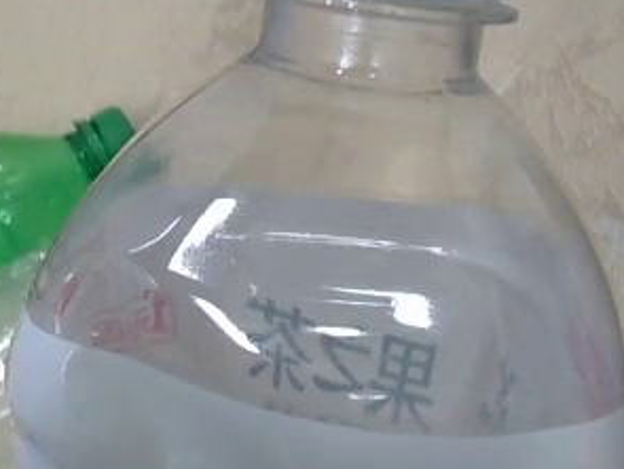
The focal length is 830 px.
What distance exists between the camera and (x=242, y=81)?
0.096 m

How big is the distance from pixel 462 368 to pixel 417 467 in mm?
10

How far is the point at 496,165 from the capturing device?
0.094m

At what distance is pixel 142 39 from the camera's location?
390 mm

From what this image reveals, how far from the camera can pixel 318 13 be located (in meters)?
0.089

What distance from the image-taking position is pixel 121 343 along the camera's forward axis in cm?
8.2

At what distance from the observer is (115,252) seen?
86 millimetres

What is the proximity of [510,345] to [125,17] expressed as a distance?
0.350 m

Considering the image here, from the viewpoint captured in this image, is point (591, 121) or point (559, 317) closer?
point (559, 317)

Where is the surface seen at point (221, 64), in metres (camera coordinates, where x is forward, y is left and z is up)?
(0.379, 0.040, 0.074)

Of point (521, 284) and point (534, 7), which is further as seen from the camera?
point (534, 7)

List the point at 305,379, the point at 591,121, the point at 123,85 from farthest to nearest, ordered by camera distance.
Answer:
the point at 123,85 → the point at 591,121 → the point at 305,379

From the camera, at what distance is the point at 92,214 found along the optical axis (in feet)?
0.303

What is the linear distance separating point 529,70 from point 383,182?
0.938ft

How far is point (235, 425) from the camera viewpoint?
0.079 meters

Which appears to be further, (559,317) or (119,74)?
(119,74)

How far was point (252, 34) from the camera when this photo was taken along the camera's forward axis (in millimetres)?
381

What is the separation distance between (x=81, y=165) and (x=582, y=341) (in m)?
0.291

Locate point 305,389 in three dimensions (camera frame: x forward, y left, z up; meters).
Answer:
(0.078, 0.001, -0.015)

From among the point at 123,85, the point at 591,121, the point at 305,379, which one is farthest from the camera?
the point at 123,85

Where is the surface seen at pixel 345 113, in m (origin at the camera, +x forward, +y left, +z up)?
(0.090, -0.004, 0.013)
